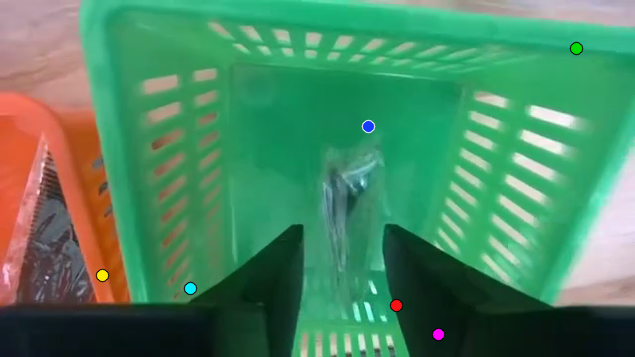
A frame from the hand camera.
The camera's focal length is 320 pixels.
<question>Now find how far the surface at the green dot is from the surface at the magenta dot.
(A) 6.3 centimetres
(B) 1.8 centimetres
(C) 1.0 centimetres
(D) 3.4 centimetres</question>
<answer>A</answer>
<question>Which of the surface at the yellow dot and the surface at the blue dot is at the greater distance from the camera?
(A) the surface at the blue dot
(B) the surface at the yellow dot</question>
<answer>A</answer>
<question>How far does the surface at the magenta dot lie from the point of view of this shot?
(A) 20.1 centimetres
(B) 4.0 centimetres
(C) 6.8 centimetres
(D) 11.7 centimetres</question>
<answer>C</answer>
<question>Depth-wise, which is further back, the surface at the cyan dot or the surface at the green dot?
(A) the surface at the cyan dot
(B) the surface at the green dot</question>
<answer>A</answer>
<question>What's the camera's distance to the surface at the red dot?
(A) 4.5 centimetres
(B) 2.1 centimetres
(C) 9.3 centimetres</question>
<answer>C</answer>
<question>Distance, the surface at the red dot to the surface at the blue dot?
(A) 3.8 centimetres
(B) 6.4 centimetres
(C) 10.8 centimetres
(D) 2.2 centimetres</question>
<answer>B</answer>
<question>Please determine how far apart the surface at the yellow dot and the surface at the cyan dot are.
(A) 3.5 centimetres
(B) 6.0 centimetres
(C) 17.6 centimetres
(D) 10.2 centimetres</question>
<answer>A</answer>
